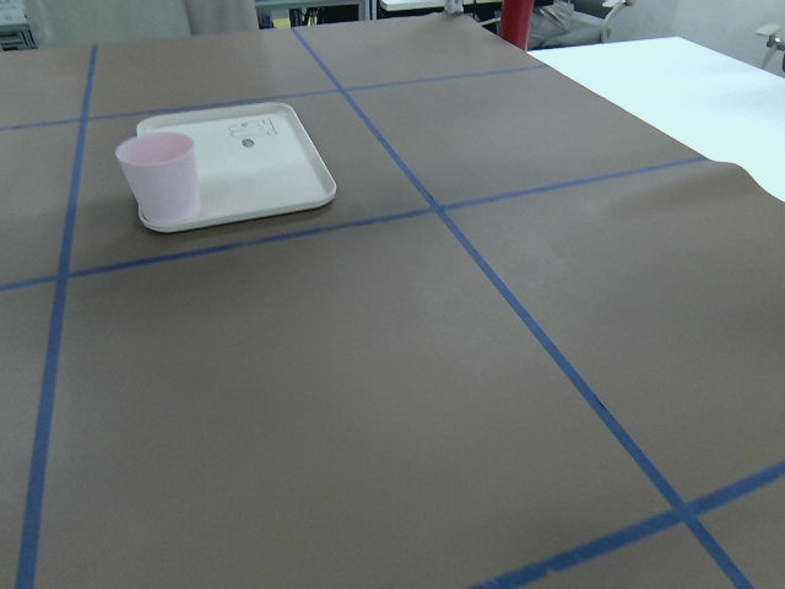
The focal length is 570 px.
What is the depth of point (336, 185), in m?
0.697
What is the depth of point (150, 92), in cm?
92.5
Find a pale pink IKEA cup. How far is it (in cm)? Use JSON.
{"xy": [156, 160], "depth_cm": 61.7}
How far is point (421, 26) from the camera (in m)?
1.251
